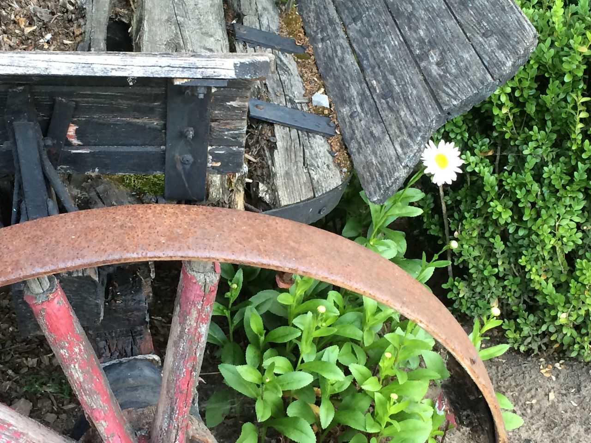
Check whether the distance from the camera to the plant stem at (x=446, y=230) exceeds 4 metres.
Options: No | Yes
No
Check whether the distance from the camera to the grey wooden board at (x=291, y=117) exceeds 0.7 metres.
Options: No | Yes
Yes
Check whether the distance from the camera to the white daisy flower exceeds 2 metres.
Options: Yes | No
No
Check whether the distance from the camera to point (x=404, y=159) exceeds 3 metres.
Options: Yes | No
No
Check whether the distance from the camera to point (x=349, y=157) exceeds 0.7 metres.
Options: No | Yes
Yes
